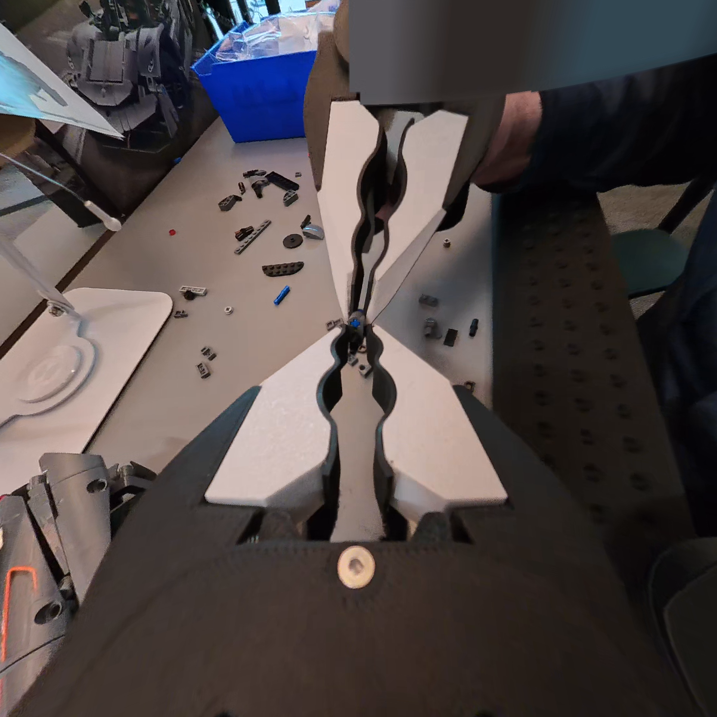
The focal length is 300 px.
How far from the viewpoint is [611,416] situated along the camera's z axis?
0.19m

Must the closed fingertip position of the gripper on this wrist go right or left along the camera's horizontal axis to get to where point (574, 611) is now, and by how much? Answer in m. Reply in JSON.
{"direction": "right", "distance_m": 0.032}

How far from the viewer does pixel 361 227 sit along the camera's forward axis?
0.14m

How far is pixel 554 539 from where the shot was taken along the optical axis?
5.6 cm

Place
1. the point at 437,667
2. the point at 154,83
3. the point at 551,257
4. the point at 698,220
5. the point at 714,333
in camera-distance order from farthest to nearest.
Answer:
the point at 698,220 → the point at 154,83 → the point at 551,257 → the point at 714,333 → the point at 437,667

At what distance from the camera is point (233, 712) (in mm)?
36

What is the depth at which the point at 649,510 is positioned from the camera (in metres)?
0.16

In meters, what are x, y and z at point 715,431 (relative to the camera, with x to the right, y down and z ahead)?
(0.193, 0.040, 0.162)

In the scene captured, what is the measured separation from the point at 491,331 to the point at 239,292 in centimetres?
25.8

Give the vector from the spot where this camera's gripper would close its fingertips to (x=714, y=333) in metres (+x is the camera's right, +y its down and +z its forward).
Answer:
(0.203, 0.001, 0.020)

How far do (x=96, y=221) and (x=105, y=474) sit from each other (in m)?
0.44

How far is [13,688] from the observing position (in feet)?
0.40

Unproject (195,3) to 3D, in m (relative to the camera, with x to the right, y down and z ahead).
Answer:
(-0.275, -0.597, 0.506)

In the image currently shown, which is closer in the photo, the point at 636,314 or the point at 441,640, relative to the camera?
the point at 441,640

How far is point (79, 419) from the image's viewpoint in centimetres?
26.8

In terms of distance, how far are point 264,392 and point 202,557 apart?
4.6cm

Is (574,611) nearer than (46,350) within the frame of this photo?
Yes

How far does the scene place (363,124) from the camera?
0.14 metres

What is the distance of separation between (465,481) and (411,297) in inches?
9.49

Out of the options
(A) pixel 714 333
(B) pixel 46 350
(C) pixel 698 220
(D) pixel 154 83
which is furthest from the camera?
(C) pixel 698 220

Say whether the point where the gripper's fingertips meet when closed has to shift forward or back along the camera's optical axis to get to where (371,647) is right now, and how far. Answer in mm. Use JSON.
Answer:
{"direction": "back", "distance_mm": 111}

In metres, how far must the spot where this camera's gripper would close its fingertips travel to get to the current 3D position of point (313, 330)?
0.14

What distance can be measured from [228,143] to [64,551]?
23.65 inches

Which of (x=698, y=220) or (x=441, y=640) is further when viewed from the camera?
(x=698, y=220)

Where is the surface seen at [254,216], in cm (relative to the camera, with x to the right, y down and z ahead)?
(-13.7, -18.7, 39.7)

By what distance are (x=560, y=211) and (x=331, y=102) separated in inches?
10.11

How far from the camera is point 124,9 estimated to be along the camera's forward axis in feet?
1.33
